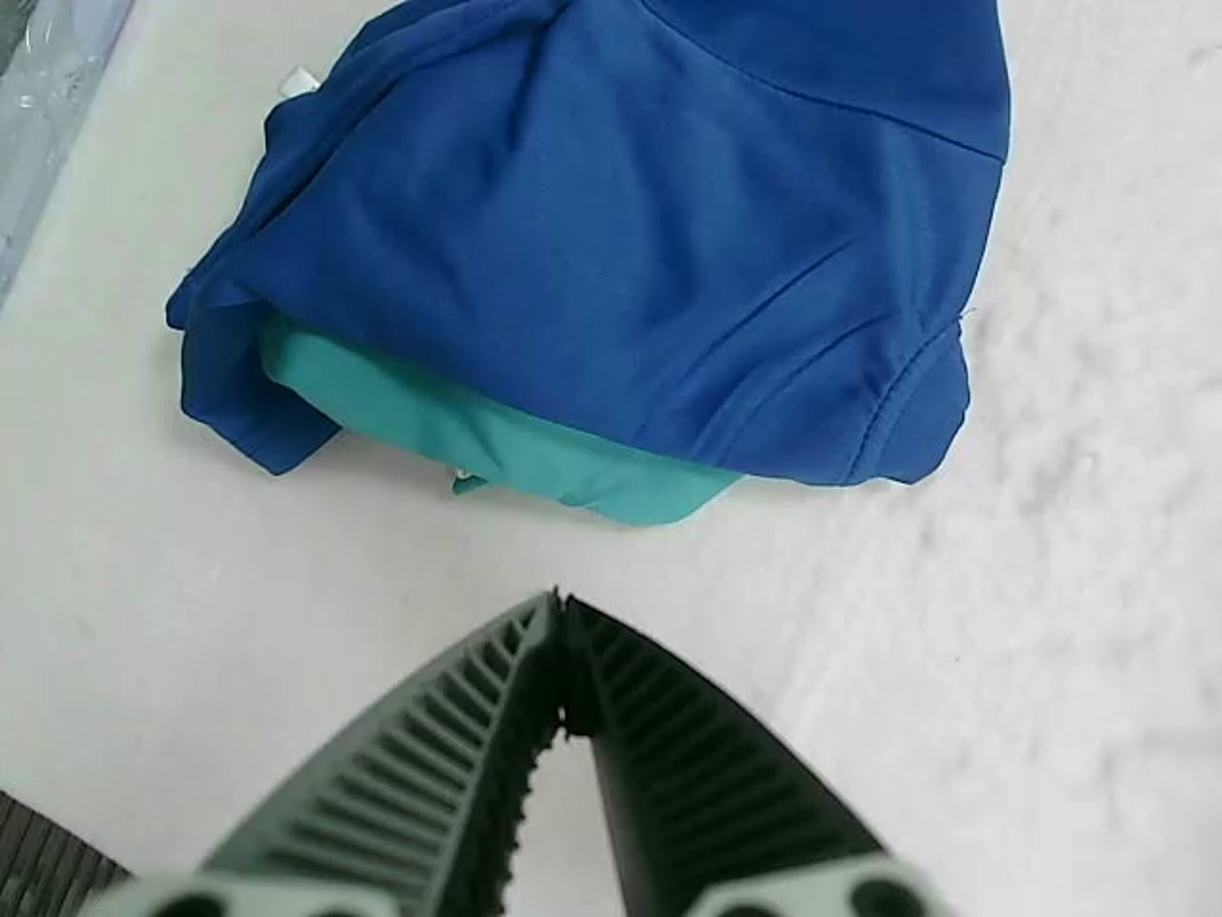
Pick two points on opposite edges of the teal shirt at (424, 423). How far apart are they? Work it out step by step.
Physical span ≈ 13.7 cm
Endpoints: (264, 368), (688, 514)
Apparent span = √((688 − 264)² + (514 − 368)²) = 448 px
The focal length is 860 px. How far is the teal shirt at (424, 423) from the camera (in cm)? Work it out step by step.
Depth = focal length × physical span / apparent span = 860 × 13.7 / 448 = 26.3 cm
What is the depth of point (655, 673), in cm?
11.3
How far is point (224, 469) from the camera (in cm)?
32.8
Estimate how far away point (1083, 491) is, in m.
0.261
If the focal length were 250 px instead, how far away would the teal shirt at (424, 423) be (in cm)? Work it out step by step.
Depth = focal length × physical span / apparent span = 250 × 13.7 / 448 = 7.6 cm
